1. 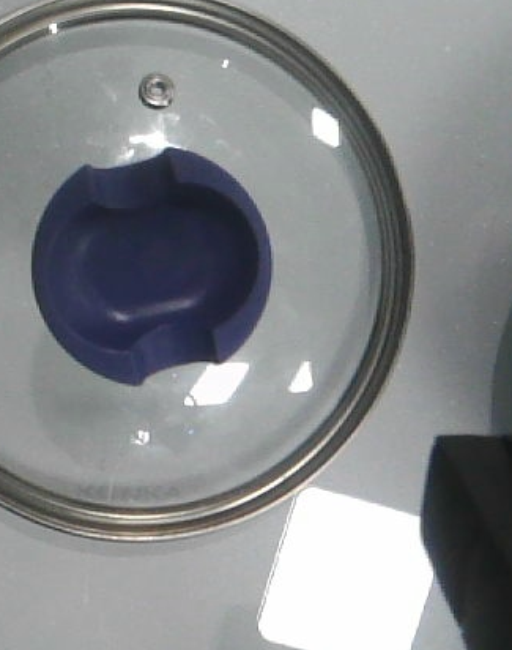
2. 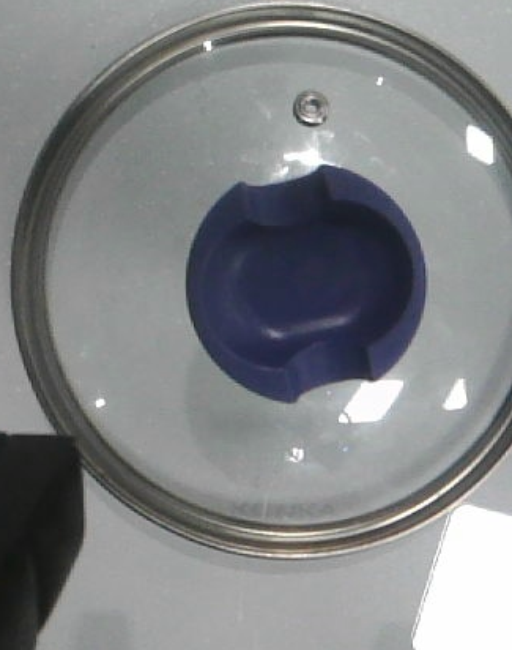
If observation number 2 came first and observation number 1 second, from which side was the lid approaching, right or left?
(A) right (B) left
A
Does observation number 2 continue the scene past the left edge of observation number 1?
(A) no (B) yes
B
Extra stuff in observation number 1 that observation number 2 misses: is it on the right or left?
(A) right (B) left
A
